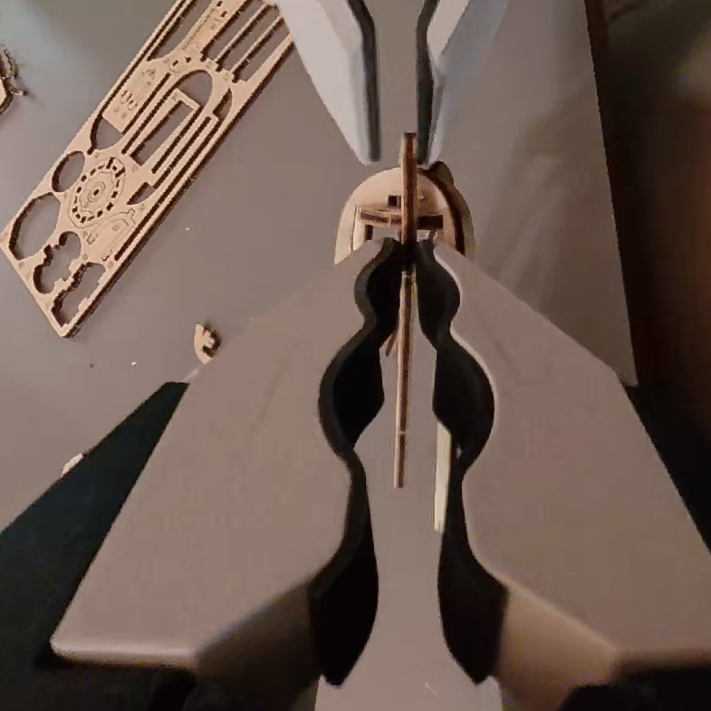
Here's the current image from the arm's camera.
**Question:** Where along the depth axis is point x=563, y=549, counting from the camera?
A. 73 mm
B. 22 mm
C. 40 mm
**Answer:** A

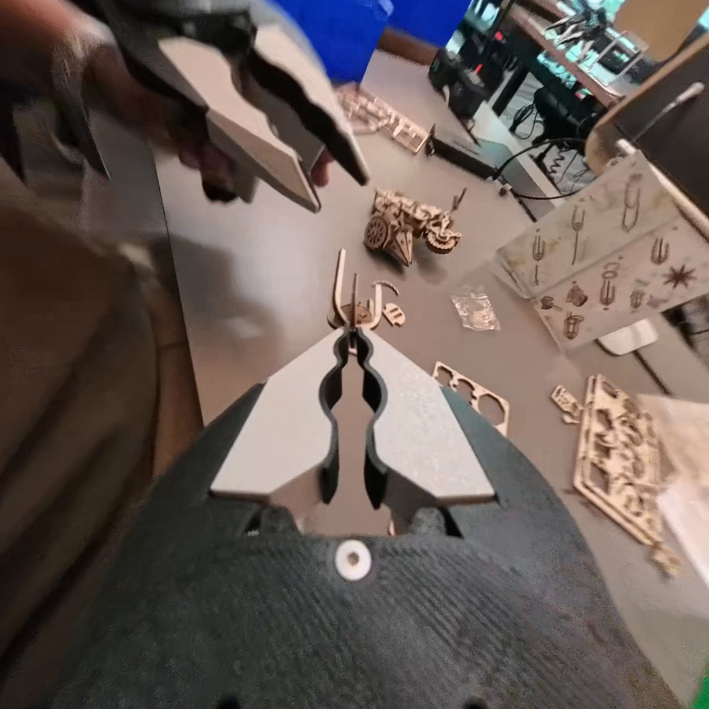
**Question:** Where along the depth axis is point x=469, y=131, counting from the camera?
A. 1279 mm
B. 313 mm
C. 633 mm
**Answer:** C

